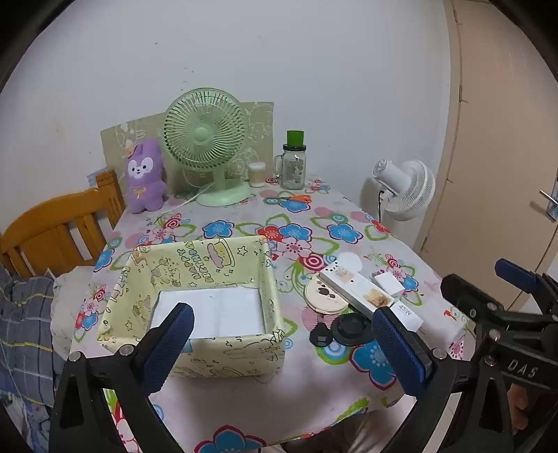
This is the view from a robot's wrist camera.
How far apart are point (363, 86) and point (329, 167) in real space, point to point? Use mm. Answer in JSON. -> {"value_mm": 388}
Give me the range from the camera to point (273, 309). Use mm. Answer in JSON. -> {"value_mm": 192}
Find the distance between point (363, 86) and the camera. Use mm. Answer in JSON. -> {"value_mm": 644}
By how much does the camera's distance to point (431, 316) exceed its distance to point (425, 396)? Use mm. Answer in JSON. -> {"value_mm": 234}
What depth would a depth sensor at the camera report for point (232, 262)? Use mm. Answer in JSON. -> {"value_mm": 296}
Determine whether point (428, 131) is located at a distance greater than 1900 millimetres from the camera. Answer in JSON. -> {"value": false}
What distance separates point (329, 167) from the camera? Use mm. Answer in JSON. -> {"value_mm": 823}
